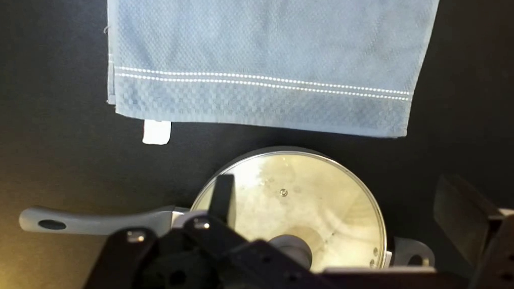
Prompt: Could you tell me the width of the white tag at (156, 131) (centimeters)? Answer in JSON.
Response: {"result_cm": 3.8}

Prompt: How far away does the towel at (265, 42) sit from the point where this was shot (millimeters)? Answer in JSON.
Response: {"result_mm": 501}

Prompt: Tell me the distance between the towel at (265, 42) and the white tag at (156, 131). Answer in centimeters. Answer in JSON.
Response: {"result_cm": 19.7}

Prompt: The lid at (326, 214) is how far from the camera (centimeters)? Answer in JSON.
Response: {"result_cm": 48.7}

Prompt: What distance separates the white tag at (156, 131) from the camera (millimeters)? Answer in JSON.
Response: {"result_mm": 524}

